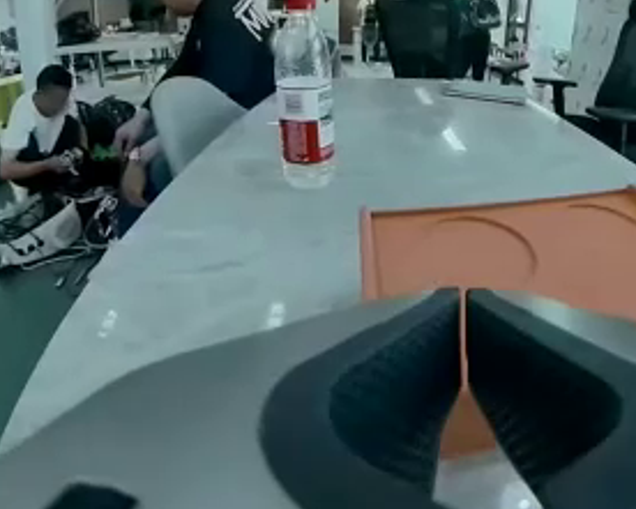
Q1. What's the difference between how far the surface at (503, 35) is and how far the box at (551, 252) is from the camera? I need it in centimetres. Answer in JSON.
A1. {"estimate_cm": 359.3}

Q2. How far into the scene is the surface at (392, 247), counting from the camera? I need it in centimetres. Answer in JSON.
A2. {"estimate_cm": 22.6}

Q3. Where along the depth axis is the surface at (402, 215), counting from the camera? I need it in centimetres. Answer in JSON.
A3. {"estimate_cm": 24.9}

Q4. Estimate depth: the surface at (544, 63). I need it in centimetres. Answer in JSON.
A4. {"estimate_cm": 325.9}

Q5. Out of the surface at (604, 58) and the surface at (551, 358), which one is the farther away? Answer in JSON.
A5. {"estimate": "surface at (604, 58)"}

